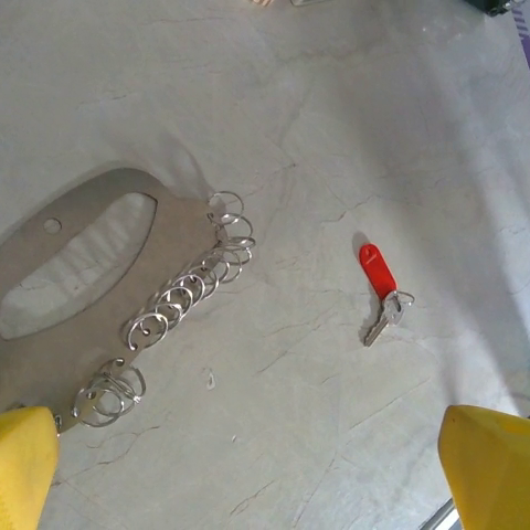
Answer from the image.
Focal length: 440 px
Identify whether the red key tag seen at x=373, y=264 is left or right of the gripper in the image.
Right.

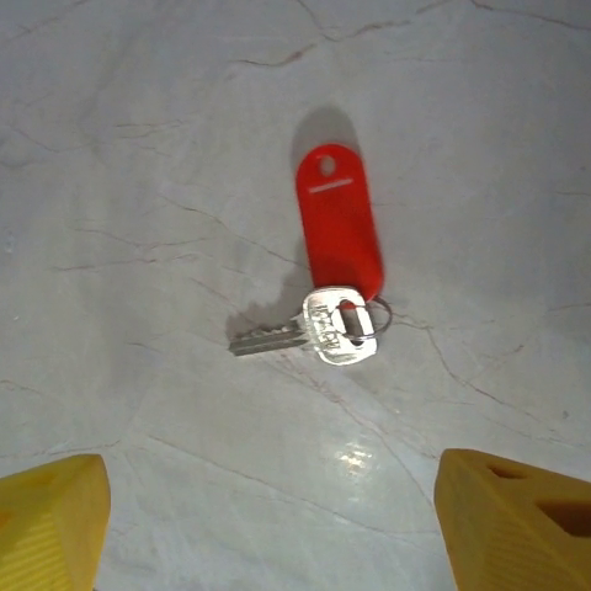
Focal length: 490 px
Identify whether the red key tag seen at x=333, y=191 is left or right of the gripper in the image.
Right.

